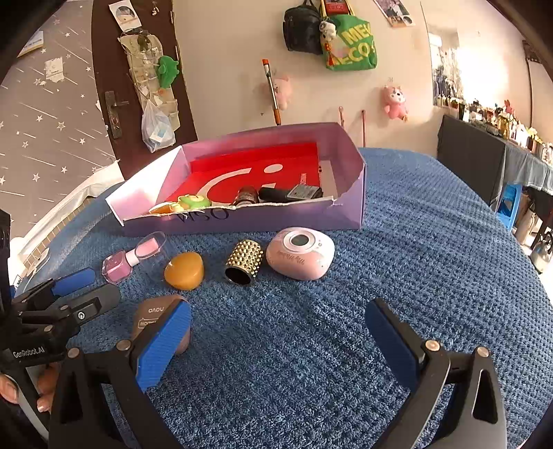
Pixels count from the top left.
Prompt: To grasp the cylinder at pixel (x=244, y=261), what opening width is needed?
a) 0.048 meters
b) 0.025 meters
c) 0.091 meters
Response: b

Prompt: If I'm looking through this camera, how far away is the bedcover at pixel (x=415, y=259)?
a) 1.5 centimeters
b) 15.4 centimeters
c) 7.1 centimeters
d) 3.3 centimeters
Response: b

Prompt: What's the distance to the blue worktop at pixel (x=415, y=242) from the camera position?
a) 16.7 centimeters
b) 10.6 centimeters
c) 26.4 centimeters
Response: a

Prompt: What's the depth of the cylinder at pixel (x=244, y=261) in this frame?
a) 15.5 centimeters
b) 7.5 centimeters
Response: a

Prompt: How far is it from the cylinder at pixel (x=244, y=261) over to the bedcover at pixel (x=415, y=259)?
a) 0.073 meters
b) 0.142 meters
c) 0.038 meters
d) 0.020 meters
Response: b

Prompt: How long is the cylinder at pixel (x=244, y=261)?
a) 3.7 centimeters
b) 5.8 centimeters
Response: a

